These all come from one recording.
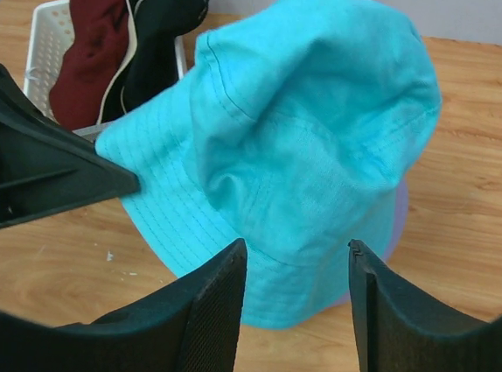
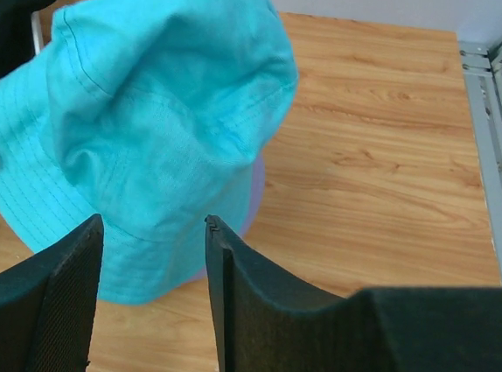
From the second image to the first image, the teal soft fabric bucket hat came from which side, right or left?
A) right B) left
B)
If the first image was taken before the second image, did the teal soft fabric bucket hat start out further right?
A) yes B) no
A)
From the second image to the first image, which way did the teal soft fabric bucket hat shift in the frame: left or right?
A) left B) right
B)
